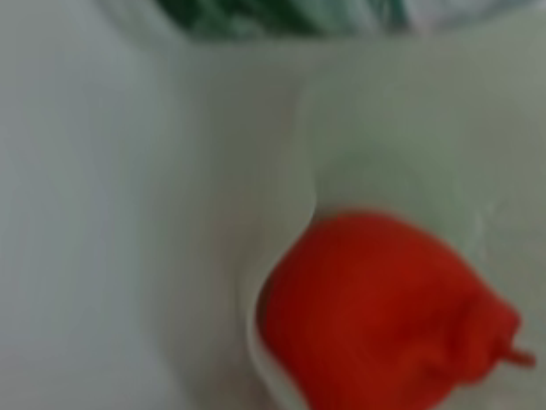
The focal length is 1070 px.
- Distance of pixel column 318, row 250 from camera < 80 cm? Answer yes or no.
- Yes
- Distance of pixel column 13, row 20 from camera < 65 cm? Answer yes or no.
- Yes
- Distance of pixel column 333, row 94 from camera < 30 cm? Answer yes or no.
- No
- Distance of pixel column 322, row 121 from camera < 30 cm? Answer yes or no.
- No
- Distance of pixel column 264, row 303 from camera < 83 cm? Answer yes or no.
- Yes
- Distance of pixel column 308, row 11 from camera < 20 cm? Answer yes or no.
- No
